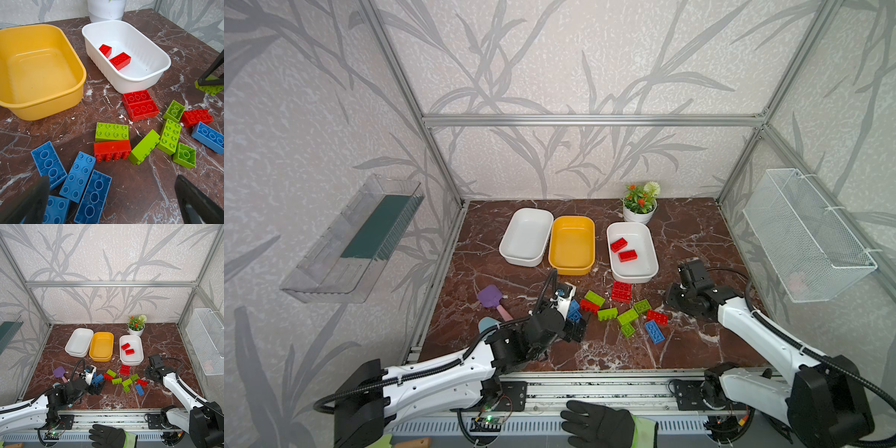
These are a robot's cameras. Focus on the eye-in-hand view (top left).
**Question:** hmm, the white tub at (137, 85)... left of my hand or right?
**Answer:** Right.

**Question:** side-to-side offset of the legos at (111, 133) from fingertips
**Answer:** Right: 0.3 cm.

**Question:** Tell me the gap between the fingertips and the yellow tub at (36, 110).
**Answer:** 19.5 cm.

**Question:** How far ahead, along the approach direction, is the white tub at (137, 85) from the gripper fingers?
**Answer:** 21.8 cm.

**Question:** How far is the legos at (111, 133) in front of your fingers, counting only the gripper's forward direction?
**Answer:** 13.9 cm.

